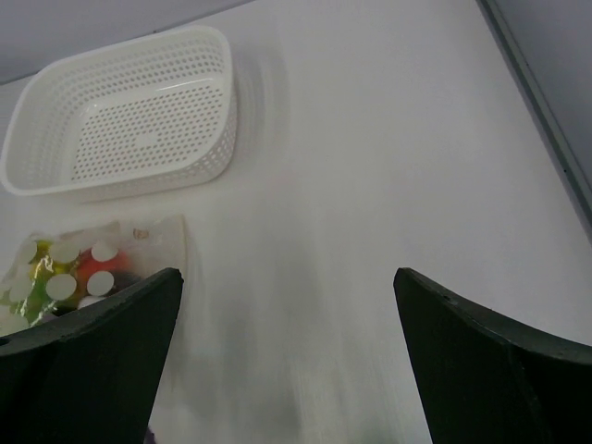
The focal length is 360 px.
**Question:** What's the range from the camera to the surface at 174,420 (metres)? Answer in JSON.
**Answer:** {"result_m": 0.418}

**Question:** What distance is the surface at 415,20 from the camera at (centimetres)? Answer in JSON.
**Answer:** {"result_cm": 52.7}

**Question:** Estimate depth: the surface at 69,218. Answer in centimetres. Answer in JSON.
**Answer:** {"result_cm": 55.9}

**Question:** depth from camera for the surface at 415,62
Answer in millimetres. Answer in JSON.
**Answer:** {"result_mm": 502}

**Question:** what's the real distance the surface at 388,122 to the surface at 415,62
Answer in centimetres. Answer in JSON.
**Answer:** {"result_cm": 10.3}

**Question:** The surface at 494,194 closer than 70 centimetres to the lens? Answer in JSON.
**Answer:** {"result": true}

